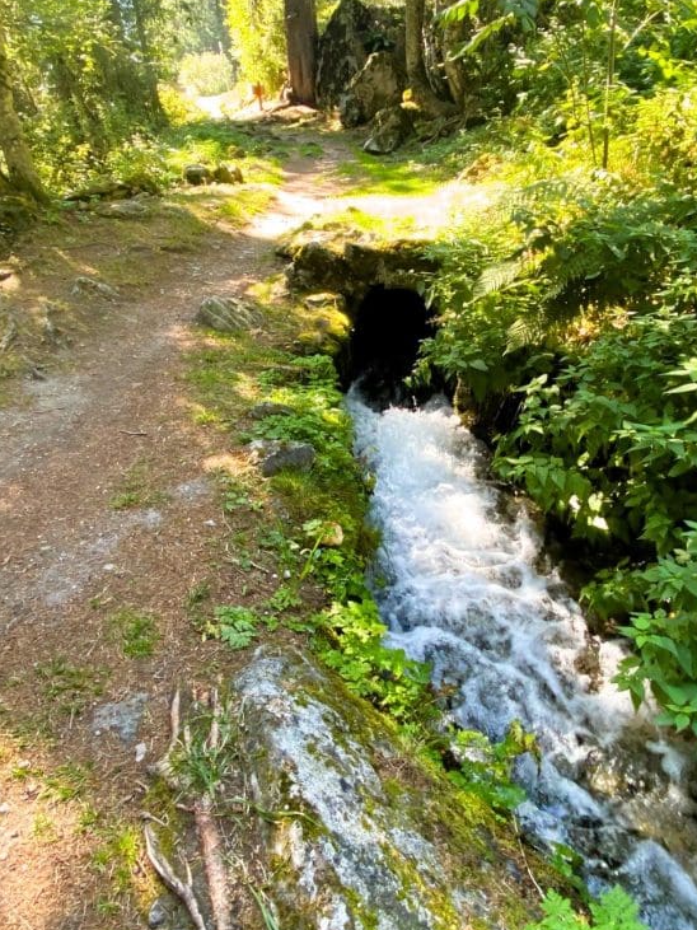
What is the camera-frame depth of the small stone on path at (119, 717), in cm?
300.2
